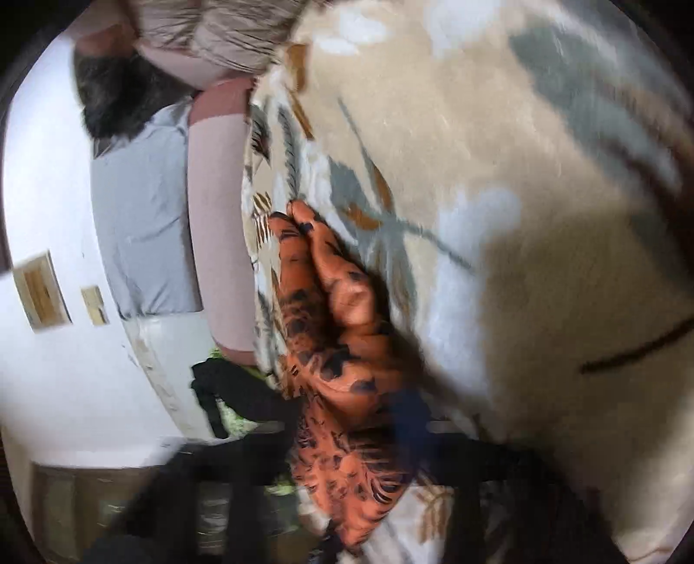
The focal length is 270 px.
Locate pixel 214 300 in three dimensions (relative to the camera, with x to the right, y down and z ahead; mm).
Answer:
(-368, -11, 651)

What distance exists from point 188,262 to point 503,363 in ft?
2.58

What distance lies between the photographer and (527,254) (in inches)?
2.61

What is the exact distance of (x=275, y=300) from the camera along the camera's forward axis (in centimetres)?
49.3

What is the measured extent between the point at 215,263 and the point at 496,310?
2.124 ft

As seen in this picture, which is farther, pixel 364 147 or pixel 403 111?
pixel 364 147

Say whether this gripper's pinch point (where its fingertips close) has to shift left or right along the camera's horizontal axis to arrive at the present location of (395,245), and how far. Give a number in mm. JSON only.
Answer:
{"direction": "right", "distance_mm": 22}

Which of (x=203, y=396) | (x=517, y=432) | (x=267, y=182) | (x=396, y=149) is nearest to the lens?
(x=517, y=432)

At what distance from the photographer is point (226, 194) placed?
1.651 feet

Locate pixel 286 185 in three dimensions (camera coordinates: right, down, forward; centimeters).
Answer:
(-8.5, -15.5, 31.8)

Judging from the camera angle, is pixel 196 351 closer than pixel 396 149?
No

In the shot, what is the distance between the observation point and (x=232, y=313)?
2.159 ft

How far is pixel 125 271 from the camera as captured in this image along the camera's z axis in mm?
604

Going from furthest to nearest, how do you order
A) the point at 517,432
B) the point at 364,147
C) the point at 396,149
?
1. the point at 364,147
2. the point at 396,149
3. the point at 517,432

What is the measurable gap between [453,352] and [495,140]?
8.4 centimetres

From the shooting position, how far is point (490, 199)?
0.241ft

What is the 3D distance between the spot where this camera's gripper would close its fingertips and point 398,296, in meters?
0.05

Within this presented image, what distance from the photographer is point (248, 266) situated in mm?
591

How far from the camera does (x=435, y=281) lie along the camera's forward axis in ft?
0.36

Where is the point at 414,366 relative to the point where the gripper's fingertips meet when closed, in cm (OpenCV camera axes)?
(3.2, -0.4, 0.4)

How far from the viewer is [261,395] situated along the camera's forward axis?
0.66 metres

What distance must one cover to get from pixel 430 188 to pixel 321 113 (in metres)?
0.11

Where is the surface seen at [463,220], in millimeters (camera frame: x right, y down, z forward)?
(41, -30, 87)

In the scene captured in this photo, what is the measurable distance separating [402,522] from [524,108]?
0.887ft

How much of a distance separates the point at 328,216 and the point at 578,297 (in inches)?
7.51

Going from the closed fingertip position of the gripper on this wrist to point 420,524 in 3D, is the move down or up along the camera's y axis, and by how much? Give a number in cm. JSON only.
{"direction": "down", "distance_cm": 12.9}

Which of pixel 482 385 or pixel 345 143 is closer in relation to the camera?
pixel 482 385
